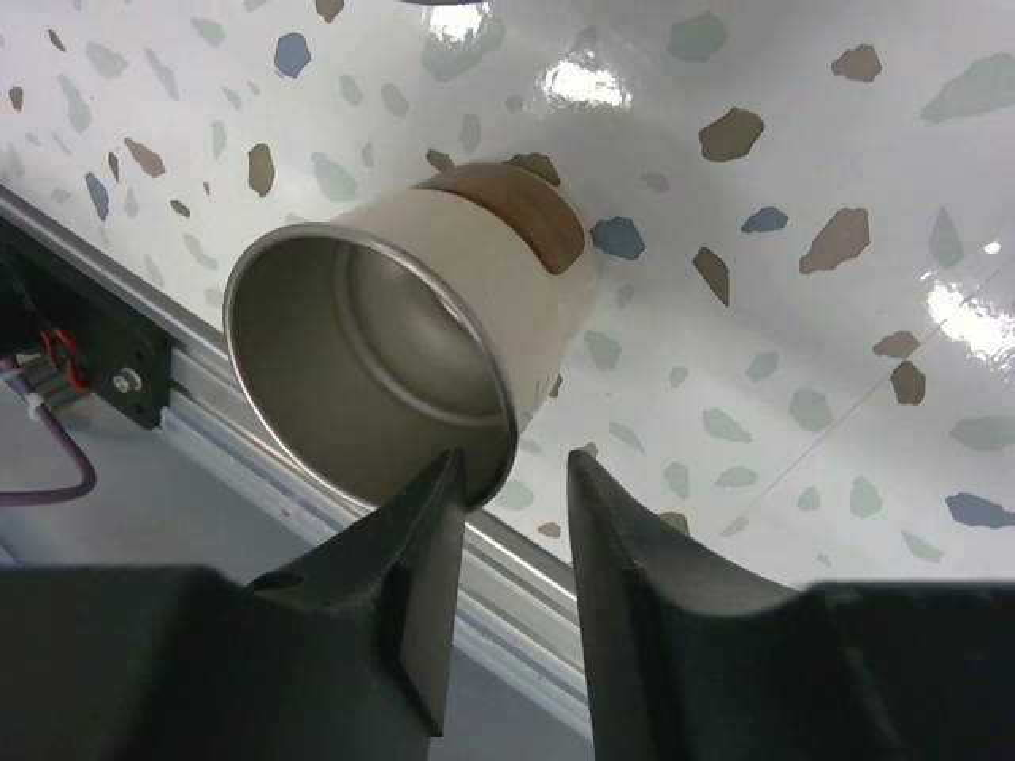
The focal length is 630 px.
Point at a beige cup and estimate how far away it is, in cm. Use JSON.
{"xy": [400, 332], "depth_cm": 18.9}
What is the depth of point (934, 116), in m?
0.140
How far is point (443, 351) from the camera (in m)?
0.195
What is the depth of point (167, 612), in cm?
3.2
